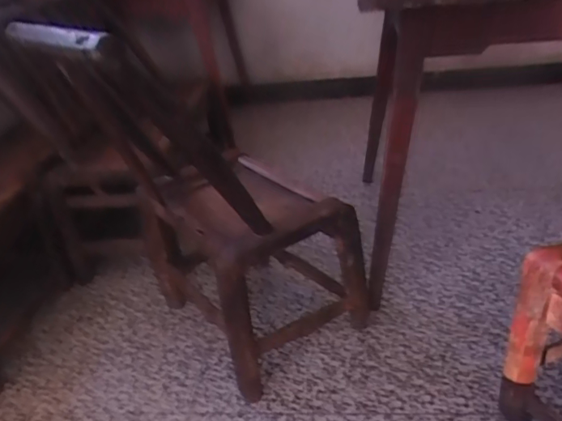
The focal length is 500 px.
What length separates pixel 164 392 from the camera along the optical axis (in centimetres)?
92.5

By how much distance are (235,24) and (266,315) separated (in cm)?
194.6

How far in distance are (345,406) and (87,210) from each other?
2.478ft

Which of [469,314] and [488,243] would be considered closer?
[469,314]

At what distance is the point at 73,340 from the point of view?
1079 millimetres

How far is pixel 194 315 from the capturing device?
110.3 centimetres

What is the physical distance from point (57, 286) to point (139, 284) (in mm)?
219

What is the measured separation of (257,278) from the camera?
120.6 cm

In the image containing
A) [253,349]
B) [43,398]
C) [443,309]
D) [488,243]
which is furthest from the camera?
[488,243]

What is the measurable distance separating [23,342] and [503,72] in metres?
2.007

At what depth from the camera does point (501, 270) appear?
3.759ft

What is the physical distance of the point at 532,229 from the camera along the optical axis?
126.9cm

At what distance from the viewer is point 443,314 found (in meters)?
1.034

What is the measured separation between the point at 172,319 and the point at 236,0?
5.793 ft

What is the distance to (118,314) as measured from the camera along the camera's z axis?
114.3 centimetres

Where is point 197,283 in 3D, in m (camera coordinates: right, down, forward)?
(-0.210, 0.183, 1.249)

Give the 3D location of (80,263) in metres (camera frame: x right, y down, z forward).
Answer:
(-0.510, 0.135, 1.269)

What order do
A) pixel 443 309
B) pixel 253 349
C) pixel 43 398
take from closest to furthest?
pixel 253 349, pixel 43 398, pixel 443 309

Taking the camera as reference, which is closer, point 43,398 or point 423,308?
point 43,398

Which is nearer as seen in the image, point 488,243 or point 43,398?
point 43,398

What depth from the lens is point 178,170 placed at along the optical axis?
3.319 feet

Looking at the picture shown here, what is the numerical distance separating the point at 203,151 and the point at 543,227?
971 millimetres

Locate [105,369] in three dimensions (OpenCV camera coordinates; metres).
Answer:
(-0.348, 0.316, 0.992)
